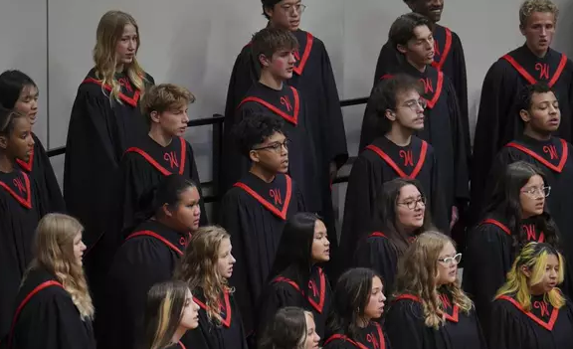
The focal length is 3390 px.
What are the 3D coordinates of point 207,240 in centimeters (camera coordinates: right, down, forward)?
(-35, 29, 1517)

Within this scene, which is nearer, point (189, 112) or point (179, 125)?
point (179, 125)

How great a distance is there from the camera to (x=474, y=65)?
22.9 meters

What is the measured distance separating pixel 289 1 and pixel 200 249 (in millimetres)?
4374

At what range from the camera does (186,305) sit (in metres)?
14.2

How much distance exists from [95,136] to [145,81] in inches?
19.0

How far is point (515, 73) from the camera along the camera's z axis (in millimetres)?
20564

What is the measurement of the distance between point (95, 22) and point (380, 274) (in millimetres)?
4001

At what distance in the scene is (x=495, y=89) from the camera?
67.4 ft

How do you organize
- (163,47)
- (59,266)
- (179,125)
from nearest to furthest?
(59,266)
(179,125)
(163,47)

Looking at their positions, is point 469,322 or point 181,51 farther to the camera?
point 181,51

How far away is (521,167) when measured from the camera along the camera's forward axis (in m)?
17.6

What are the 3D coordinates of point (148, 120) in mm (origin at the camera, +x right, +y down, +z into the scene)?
(-715, -279, 17577)

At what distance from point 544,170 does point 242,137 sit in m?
2.31

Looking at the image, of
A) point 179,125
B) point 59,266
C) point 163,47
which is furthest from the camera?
point 163,47

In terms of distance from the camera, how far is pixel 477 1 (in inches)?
902

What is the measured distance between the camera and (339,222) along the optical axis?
21453 mm

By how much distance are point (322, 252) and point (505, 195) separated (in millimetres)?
1908

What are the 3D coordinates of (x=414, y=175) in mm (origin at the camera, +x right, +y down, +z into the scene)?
(684, 5, 18126)

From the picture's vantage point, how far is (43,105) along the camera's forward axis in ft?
64.0

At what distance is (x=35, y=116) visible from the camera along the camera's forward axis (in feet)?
60.9

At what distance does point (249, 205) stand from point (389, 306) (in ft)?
5.64

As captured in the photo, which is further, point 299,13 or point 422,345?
point 299,13
